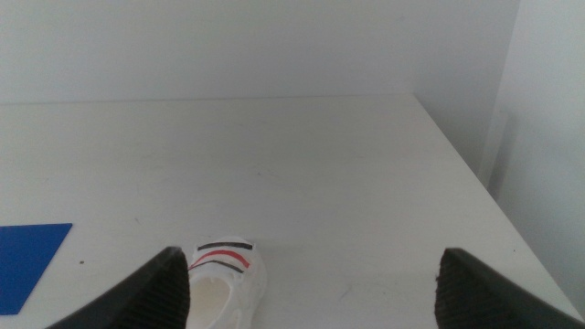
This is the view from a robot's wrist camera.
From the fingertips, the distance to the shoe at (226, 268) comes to 0.15 metres.
